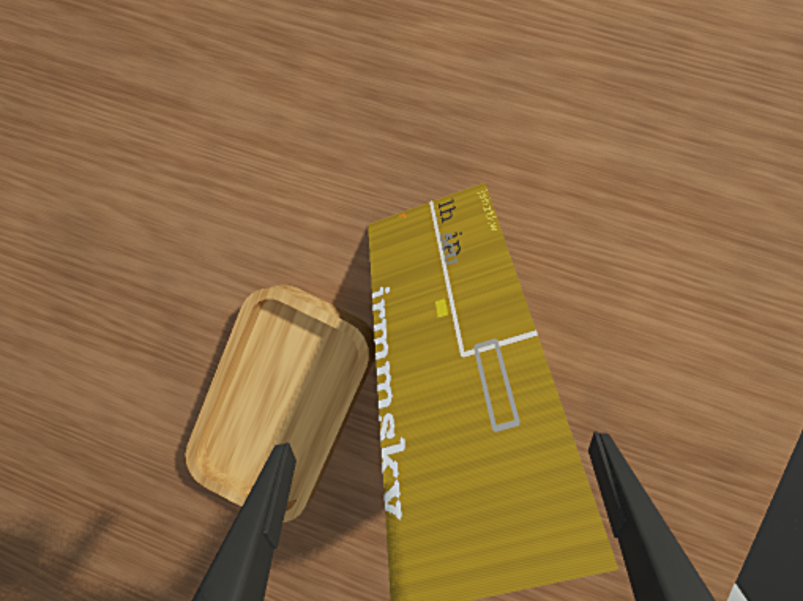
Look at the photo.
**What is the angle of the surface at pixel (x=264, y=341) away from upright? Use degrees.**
90

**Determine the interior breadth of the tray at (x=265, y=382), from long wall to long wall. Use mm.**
66

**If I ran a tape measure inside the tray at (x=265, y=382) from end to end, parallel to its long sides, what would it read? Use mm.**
115

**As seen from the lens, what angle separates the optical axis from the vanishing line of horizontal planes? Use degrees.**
76

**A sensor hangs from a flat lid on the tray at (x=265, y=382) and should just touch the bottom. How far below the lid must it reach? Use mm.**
12

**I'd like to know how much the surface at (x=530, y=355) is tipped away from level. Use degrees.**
45

